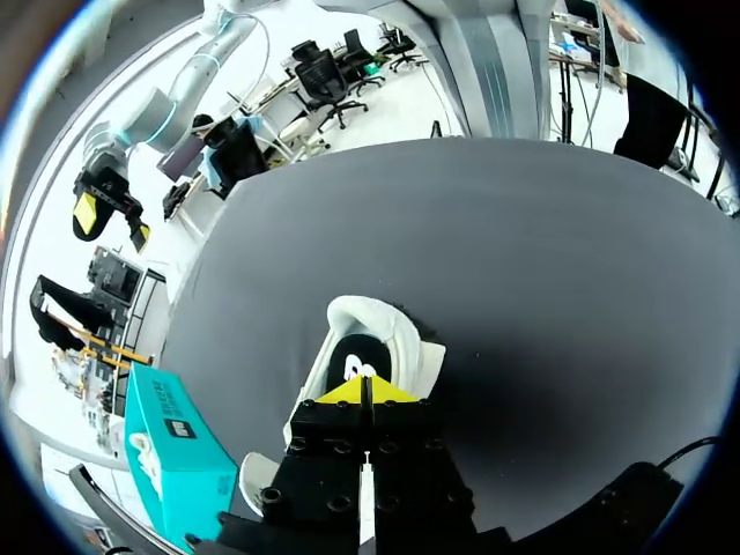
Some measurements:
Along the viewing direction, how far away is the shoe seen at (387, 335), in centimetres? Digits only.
15.6
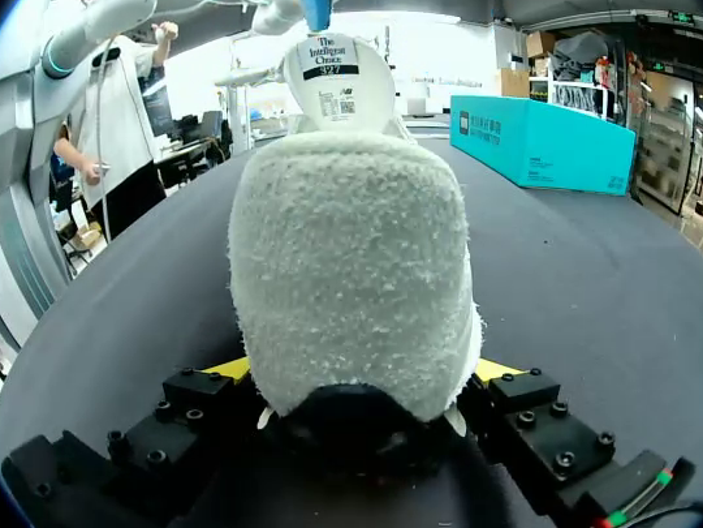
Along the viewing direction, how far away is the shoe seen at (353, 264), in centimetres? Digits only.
5.6
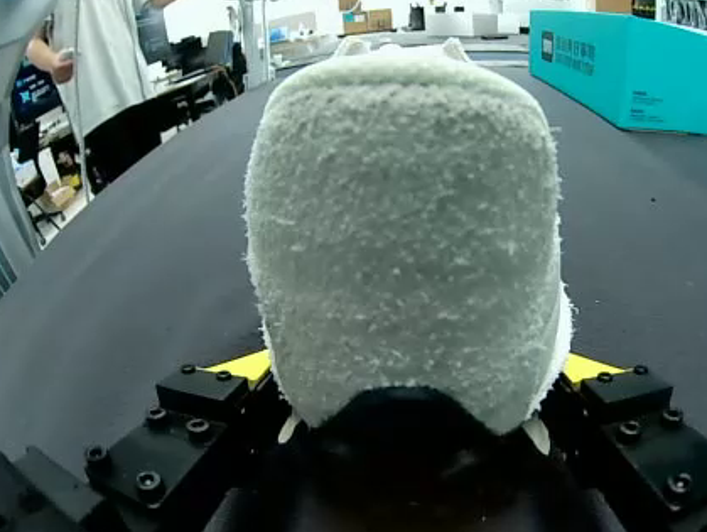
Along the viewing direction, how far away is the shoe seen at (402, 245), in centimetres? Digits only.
5.7
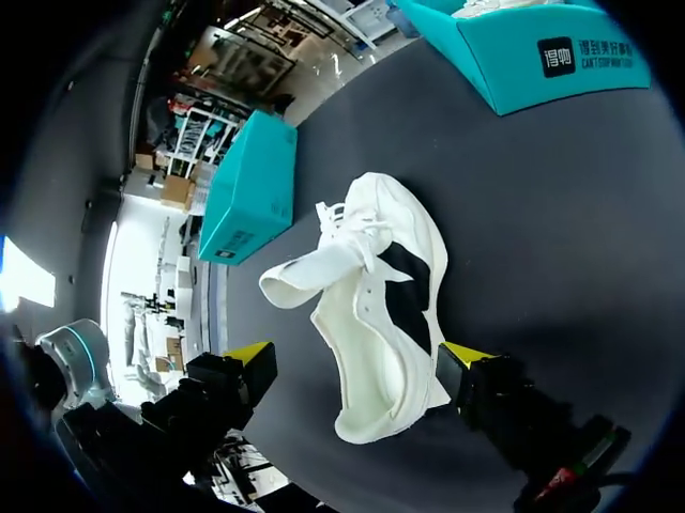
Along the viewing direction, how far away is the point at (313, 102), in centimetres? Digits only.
225.7
